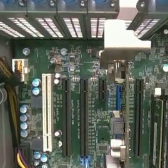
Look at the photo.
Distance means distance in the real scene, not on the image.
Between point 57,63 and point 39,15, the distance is 103 millimetres.
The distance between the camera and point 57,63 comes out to 280 millimetres.
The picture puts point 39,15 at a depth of 180 millimetres.
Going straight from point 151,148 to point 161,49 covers 114 millimetres.
